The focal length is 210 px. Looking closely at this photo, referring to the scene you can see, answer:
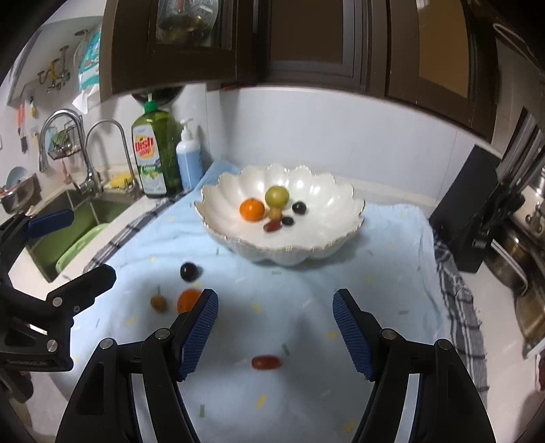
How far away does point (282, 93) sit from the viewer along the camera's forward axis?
36.7cm

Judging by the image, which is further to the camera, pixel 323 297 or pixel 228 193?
pixel 228 193

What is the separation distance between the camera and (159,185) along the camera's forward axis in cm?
45.2

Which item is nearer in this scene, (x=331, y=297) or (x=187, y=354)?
(x=187, y=354)

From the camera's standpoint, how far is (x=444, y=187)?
382 millimetres

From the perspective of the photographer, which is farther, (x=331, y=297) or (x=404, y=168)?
(x=404, y=168)

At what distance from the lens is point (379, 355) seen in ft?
0.212

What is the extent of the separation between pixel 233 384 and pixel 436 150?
55.5 centimetres

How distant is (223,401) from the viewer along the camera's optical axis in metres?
0.154

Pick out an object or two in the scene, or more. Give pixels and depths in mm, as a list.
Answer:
- white scalloped bowl [333,218]: 371 mm
- small brown fruit [158,302]: 228 mm
- dark grape [189,271]: 271 mm
- red oblong fruit [266,362]: 185 mm
- tangerine [188,301]: 211 mm

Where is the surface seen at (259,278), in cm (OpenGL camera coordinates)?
(-2.3, -6.1, -28.7)

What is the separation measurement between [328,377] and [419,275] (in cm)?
23.0

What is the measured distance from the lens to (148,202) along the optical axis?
1.532ft

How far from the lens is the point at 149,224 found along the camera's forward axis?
1.237ft

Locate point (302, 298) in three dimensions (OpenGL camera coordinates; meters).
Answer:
(0.035, -0.082, -0.260)

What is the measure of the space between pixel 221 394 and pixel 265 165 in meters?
0.459

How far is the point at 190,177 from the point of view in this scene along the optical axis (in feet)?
1.522

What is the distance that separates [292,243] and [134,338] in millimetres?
274
